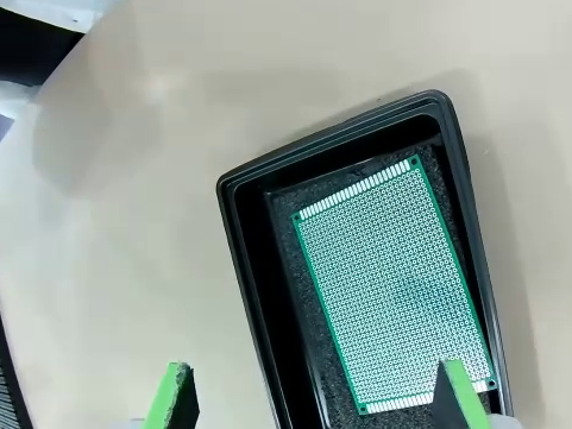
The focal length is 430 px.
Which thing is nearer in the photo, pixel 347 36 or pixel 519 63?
pixel 519 63

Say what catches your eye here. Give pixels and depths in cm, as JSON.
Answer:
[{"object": "PCB", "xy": [395, 283], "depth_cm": 20.7}, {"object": "tray", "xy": [246, 301], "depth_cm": 23.6}]

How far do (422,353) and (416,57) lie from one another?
154 millimetres

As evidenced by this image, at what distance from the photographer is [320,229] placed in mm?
228

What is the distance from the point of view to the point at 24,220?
1.590 feet

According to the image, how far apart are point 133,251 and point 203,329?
0.319 ft

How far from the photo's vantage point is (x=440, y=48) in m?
0.202

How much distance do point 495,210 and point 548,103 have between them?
0.060 meters

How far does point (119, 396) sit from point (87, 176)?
0.221 metres

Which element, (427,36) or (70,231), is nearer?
(427,36)

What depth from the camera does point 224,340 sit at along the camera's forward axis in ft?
0.965

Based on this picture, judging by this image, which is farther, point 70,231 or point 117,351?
point 70,231

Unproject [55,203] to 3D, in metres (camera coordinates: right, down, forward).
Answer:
(-0.256, -0.016, 0.429)

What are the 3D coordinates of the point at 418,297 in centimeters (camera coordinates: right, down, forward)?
(6.5, 4.0, 20.0)

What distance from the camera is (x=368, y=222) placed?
213 mm

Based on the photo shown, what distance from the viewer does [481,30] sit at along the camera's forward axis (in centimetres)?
18.9

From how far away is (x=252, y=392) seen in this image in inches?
11.10

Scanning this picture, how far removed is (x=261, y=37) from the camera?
0.265 m
